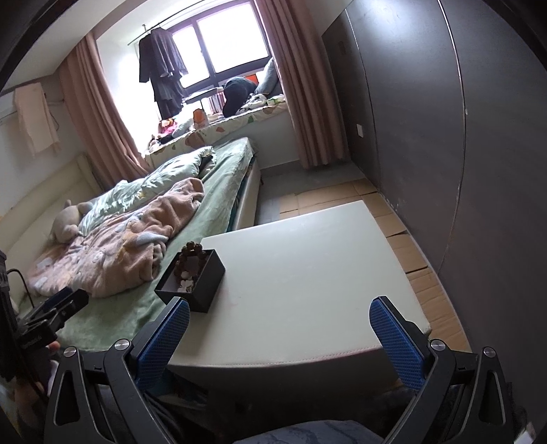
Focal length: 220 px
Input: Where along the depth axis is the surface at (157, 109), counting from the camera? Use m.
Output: 2.29 m from the camera.
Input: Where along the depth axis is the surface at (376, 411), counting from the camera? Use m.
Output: 0.39 m from the camera.
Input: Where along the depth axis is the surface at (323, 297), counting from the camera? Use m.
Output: 0.33 m from the camera.
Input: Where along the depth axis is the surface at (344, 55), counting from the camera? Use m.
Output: 1.07 m from the camera.
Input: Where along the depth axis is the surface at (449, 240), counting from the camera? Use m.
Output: 0.59 m from the camera.
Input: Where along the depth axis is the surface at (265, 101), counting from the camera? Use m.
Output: 1.79 m from the camera.
